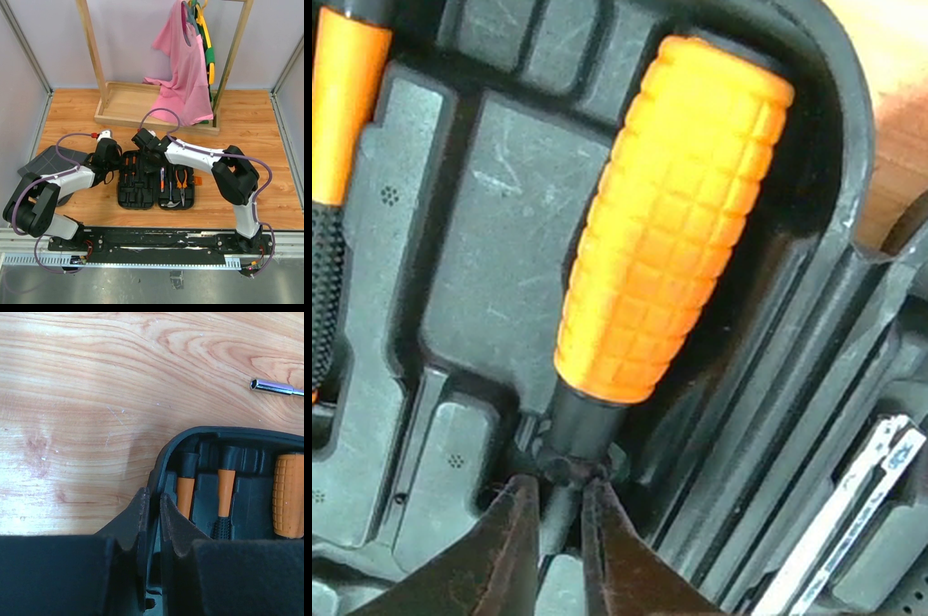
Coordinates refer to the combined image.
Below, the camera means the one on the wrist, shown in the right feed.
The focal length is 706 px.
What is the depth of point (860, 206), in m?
0.108
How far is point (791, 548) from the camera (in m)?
0.142
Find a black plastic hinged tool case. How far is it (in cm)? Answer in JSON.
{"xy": [481, 176], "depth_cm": 12.8}
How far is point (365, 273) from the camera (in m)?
0.130
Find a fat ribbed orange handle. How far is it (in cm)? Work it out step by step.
Position in the image: (670, 230)
Endpoints: (589, 394), (734, 57)
Apparent size = sqrt((734 - 589)^2 + (394 - 57)^2) = 367 px
Actual size: about 6.0 cm
Distance from the camera = focal length * actual size / apparent size = 706 * 6.0 / 367 = 11.5 cm
